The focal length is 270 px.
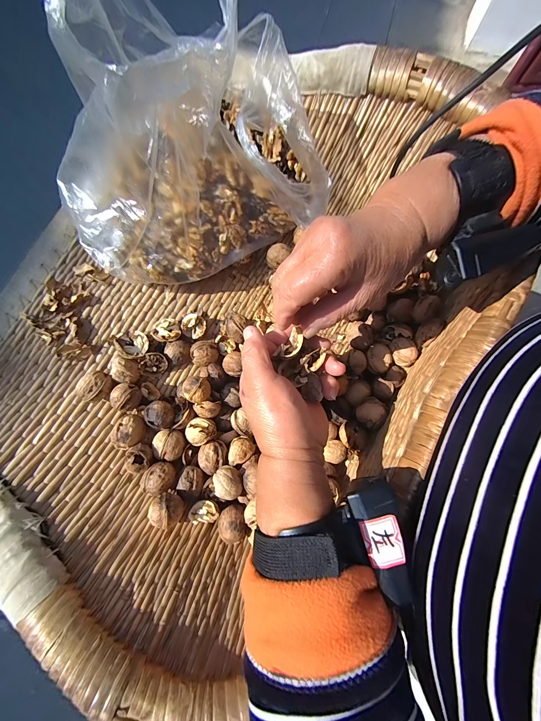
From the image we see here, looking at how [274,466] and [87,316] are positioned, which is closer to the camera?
[274,466]

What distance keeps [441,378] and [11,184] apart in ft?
5.07

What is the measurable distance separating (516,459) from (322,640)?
14.6 cm

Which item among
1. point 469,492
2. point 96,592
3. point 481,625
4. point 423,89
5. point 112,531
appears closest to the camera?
point 481,625

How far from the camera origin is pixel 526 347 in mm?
182

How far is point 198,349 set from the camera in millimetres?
315

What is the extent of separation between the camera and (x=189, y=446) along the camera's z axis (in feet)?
0.98

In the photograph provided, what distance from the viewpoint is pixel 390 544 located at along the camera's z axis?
0.17m

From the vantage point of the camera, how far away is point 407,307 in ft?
1.07

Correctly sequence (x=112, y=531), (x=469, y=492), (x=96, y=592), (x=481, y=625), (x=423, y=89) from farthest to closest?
(x=423, y=89), (x=112, y=531), (x=96, y=592), (x=469, y=492), (x=481, y=625)

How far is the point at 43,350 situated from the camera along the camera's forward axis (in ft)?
1.01

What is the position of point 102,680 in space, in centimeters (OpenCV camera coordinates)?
(-11.5, 21.9, 18.4)

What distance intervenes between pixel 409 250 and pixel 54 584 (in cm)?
37.1

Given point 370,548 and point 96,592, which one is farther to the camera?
point 96,592

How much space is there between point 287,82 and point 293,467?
1.141 ft

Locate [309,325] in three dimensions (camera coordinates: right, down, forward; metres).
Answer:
(0.032, -0.028, 0.221)

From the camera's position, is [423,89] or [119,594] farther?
[423,89]

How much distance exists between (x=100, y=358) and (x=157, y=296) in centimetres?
10.0

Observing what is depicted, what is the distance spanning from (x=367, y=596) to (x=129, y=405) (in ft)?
0.88

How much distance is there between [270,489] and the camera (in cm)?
18.3

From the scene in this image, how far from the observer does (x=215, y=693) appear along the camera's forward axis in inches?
7.27

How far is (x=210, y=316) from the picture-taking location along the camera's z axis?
0.34 metres

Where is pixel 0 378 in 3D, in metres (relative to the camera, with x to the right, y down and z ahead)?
(-0.298, 0.020, 0.296)
